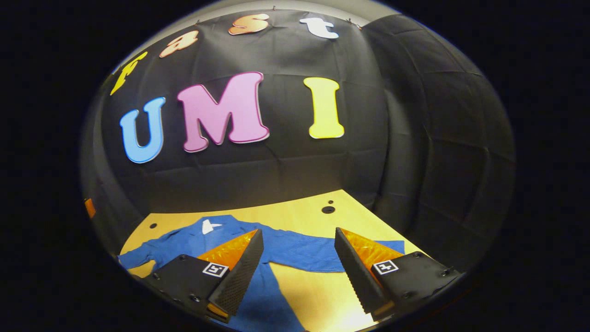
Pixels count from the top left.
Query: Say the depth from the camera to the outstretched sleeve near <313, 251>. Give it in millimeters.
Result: Somewhere near 348 millimeters.
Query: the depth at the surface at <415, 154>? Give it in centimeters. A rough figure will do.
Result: It's about 58 centimeters away.
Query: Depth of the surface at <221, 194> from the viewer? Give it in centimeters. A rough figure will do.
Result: That's 58 centimeters.
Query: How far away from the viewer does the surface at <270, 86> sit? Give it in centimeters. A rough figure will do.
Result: Looks like 47 centimeters.
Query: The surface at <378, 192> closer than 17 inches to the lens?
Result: no
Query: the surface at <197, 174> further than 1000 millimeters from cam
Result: no
